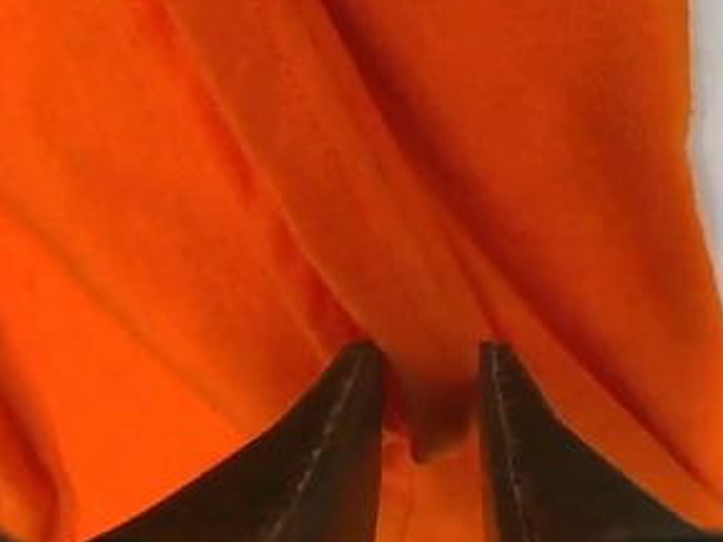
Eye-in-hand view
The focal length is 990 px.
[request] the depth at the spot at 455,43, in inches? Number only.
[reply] 6.4
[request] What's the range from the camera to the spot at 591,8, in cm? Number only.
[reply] 15.7
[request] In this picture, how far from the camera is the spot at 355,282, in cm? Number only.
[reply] 16.5
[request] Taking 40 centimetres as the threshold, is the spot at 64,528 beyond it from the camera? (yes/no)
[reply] No.
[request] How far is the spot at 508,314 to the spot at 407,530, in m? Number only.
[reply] 0.045
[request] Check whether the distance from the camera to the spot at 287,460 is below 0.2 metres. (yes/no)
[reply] Yes.
